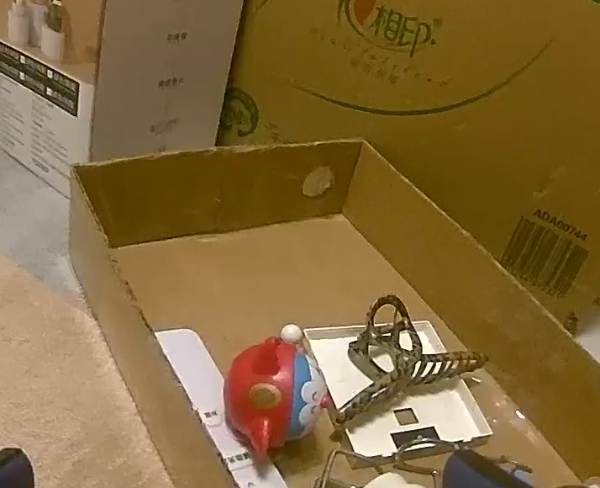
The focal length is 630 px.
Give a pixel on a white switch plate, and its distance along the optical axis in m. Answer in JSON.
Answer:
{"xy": [434, 421], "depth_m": 0.328}

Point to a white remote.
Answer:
(249,476)

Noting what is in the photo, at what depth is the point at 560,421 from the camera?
32.9 centimetres

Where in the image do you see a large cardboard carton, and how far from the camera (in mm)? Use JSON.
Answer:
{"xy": [467, 13], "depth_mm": 372}

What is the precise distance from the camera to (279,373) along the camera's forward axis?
0.840 feet

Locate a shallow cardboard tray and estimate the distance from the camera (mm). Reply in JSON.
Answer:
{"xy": [459, 249], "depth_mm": 384}

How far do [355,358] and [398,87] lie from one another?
0.614 feet

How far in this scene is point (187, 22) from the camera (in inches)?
15.69

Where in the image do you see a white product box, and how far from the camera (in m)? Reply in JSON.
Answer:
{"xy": [114, 39], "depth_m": 0.355}

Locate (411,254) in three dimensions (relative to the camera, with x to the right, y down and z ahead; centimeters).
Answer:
(7.6, 0.6, 42.1)

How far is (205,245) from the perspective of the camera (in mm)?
406

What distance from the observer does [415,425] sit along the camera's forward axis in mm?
323

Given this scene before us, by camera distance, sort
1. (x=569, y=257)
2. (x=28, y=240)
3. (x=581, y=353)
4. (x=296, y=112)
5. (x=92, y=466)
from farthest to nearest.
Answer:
1. (x=296, y=112)
2. (x=569, y=257)
3. (x=28, y=240)
4. (x=581, y=353)
5. (x=92, y=466)

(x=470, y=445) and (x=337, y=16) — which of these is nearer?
(x=470, y=445)

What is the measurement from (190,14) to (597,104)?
0.883 ft

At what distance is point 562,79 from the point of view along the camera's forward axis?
36.0 cm

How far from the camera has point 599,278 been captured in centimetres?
40.2

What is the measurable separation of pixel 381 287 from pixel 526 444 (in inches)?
5.61

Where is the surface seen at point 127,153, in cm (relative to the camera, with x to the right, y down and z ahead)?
(-11.8, -6.4, 41.8)

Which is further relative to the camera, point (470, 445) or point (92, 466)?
point (470, 445)

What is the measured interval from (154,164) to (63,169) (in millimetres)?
91

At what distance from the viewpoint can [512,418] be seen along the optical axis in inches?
13.65
